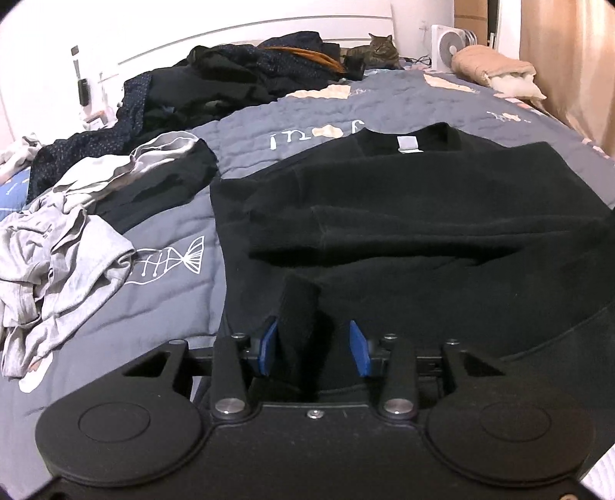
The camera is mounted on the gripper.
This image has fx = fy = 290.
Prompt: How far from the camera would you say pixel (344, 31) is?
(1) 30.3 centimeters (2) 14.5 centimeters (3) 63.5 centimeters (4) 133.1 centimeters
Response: (4)

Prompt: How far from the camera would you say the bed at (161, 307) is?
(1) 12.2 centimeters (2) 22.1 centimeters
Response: (2)

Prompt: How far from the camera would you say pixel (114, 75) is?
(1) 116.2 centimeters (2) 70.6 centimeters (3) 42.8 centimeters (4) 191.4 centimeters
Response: (1)

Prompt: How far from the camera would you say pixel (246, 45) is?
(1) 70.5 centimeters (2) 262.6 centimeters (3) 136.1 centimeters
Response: (1)

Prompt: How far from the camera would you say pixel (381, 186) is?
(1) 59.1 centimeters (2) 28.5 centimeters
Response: (2)

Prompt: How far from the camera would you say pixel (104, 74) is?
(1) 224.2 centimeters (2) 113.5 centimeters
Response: (2)

